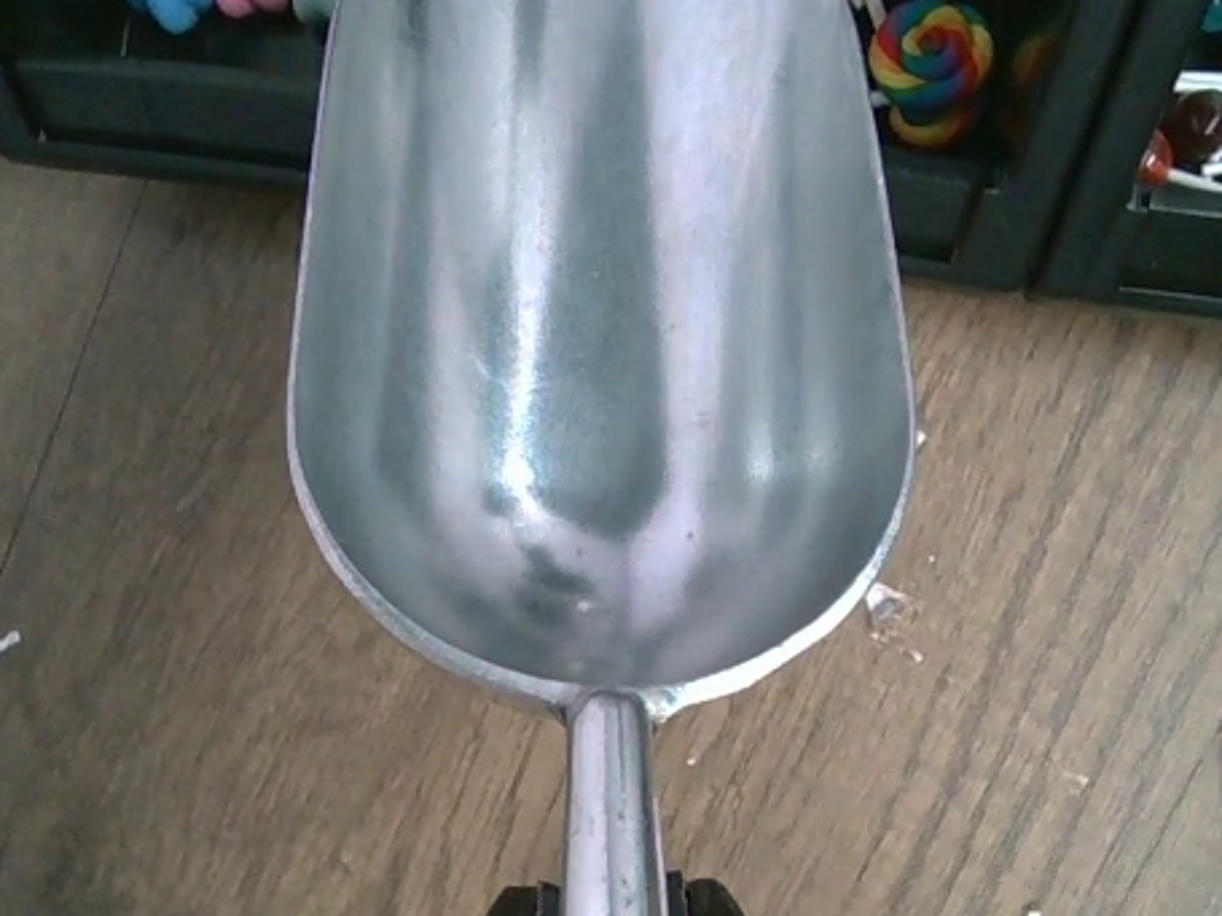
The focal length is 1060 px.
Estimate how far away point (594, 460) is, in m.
0.11
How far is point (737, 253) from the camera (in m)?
0.11
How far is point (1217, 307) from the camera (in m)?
0.21
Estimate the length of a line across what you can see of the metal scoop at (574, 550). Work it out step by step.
Real span ≈ 4.8 cm
Edge pixels: (323, 550), (887, 550)
Span in the image = 887 − 323 = 564 px
